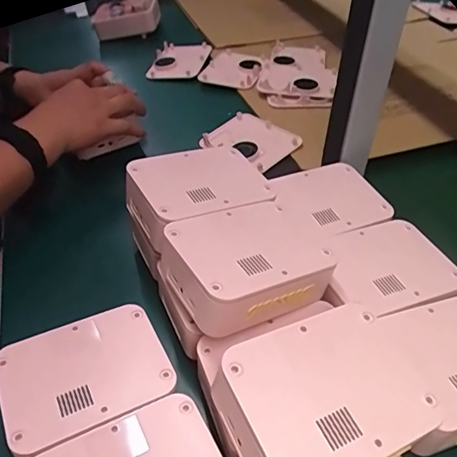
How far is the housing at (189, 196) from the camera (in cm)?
46.0
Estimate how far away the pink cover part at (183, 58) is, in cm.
85.1
